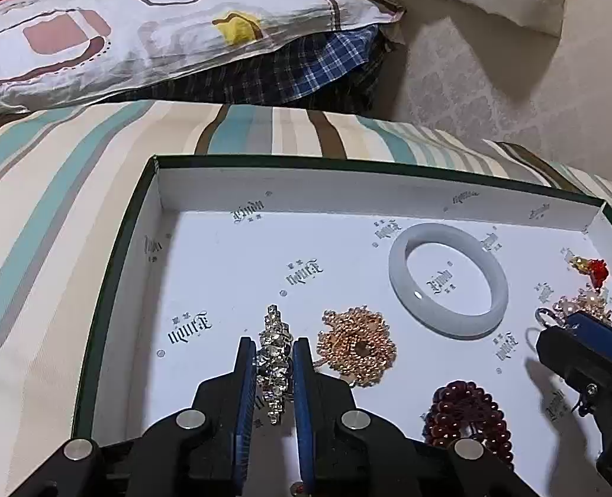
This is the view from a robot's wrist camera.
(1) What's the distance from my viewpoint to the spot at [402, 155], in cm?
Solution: 24.7 centimeters.
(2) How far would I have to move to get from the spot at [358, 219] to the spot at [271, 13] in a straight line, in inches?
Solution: 20.9 inches.
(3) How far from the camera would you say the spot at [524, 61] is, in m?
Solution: 0.620 meters.
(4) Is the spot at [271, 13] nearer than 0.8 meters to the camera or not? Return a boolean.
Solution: True
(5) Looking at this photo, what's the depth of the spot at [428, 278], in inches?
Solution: 7.1 inches.
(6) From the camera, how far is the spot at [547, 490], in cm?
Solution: 10.8 centimeters.
